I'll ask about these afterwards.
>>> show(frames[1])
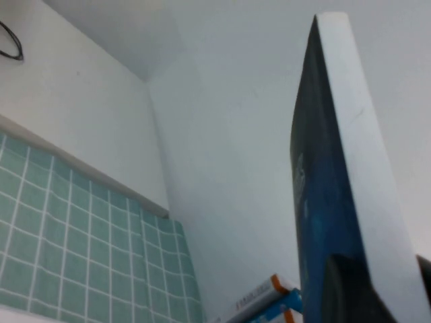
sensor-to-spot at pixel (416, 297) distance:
94 mm.
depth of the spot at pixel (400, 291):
94 mm.
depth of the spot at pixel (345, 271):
98 mm.
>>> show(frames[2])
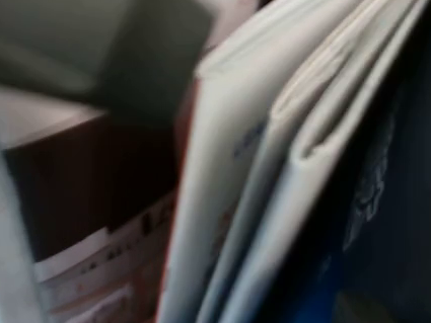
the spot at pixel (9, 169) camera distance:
196 mm.
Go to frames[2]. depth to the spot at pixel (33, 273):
236 mm.
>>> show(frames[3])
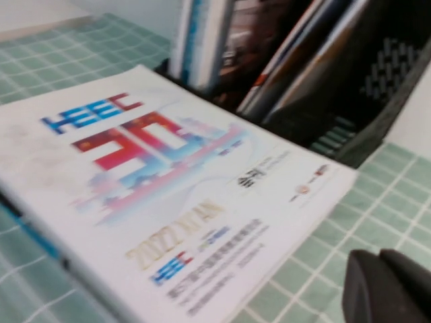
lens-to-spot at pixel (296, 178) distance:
339 mm.
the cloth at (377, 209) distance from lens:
476 mm.
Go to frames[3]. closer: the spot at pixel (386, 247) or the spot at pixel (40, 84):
The spot at pixel (386, 247).
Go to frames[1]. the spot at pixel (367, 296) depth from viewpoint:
87 mm.
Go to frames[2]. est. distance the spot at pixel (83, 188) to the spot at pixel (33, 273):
43 mm.
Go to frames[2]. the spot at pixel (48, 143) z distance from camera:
201 mm.
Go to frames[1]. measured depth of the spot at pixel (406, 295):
94 mm.
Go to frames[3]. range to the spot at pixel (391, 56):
530 mm.
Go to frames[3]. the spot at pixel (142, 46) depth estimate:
726 mm.
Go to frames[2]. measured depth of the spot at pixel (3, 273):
229 mm.
